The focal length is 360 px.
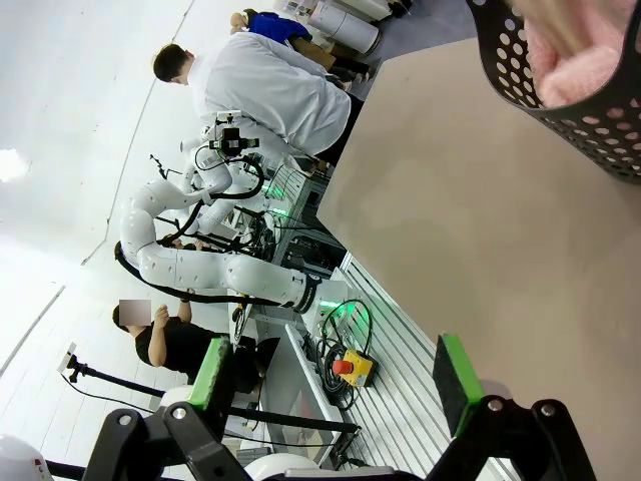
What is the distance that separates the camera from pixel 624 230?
30.5 cm

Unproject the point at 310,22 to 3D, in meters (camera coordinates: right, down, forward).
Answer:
(-0.115, -2.350, 3.275)

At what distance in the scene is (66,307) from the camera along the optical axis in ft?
9.129

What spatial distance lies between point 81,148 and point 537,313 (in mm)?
4082

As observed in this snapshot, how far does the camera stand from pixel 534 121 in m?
0.473

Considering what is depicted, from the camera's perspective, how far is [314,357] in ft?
3.945

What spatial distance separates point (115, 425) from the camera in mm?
84

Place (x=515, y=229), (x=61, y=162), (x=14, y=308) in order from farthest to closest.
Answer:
(x=61, y=162), (x=14, y=308), (x=515, y=229)

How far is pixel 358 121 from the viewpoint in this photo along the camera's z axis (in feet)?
3.824

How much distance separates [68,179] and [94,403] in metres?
2.509

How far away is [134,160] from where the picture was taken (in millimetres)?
3379

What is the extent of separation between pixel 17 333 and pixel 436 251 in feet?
10.250

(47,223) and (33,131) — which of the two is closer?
(33,131)

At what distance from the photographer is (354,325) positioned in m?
1.067

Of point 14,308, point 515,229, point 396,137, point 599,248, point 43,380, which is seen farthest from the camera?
point 14,308

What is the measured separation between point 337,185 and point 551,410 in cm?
110.1

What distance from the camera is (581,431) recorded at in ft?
0.911

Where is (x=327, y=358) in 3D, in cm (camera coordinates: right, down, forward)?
(1.6, 34.2, 108.6)

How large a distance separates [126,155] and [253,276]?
3.105 metres

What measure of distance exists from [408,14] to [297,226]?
2.873m

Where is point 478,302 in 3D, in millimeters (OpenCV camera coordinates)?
(228, 79, 491)

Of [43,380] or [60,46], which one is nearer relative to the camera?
[43,380]

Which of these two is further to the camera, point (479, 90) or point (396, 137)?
point (396, 137)
